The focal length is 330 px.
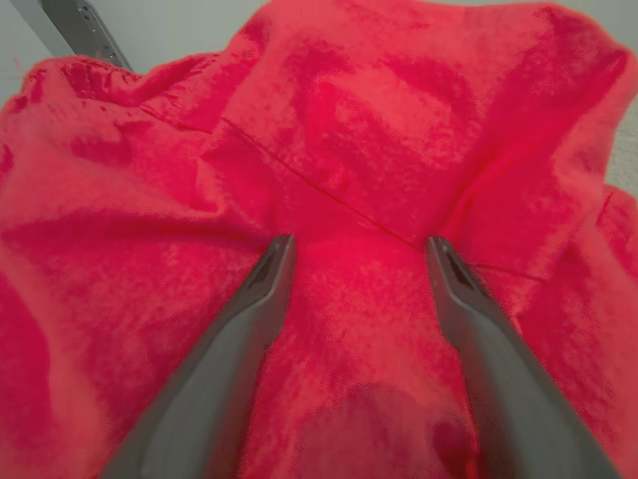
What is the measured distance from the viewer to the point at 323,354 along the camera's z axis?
0.09 meters

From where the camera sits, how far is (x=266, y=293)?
0.266 ft

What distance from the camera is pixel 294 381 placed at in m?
0.08

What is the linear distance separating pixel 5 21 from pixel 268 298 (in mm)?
541

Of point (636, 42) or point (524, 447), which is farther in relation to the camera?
point (636, 42)

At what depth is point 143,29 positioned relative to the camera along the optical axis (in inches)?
24.55

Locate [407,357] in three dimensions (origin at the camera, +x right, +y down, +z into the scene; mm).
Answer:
(23, 31, 84)

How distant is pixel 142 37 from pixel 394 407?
0.80 m

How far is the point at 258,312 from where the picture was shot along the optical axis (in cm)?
7.8

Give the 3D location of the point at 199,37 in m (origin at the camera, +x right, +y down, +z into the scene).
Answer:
(-0.219, -0.372, 0.596)

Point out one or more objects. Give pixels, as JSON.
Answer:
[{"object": "crumpled red garment", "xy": [388, 120]}]

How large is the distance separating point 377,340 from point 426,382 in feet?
0.05

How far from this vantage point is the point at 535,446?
5.1 cm

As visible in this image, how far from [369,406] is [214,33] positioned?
67.7 centimetres

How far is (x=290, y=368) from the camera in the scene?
0.09m

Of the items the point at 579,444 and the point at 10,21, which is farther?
the point at 10,21

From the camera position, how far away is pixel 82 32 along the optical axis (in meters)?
0.64
